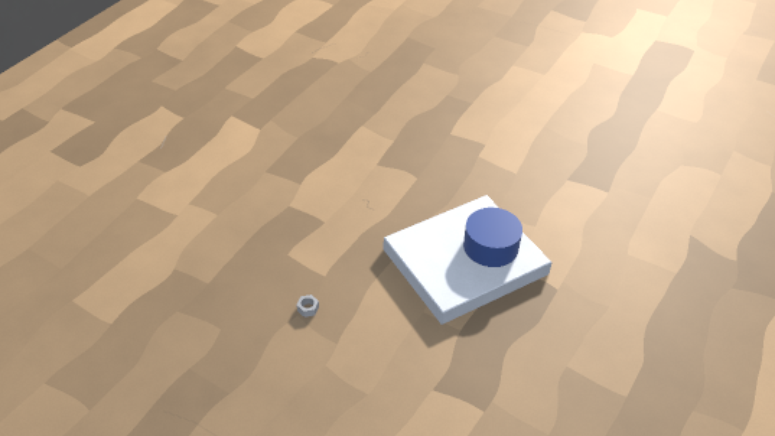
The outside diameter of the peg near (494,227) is 2.9 centimetres.
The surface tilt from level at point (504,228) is 0 degrees.
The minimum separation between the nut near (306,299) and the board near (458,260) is 4.8 centimetres.
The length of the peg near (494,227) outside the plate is 1.5 centimetres.
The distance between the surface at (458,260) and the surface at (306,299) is 8.0 centimetres.
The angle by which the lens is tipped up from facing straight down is 45 degrees.
